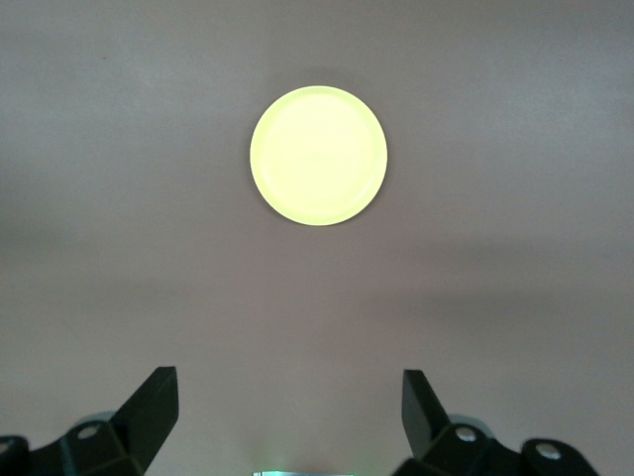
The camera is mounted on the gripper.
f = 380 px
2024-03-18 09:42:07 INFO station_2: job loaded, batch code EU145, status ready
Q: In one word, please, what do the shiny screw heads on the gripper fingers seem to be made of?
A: Metal
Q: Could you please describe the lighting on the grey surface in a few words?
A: Dim and slightly uneven
Q: Depth check: is the spot at <169, 403> in front of the spot at <396, 131> from the camera's point of view? Return a boolean.
A: true
Q: Taking depth into account, what's the distance between the yellow plate @ <318, 156> and the spot at <169, 403>, in centimetres? Tell me briefly.
A: 42.3 cm
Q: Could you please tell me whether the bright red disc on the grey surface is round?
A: The disc is round, but it is pale yellow rather than red.
Q: depth from camera for the yellow plate @ <318, 156>
I need it in centimetres. Tell me briefly.
A: Somewhere near 52.7 cm.
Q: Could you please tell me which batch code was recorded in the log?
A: The batch code recorded in the log is EU145.
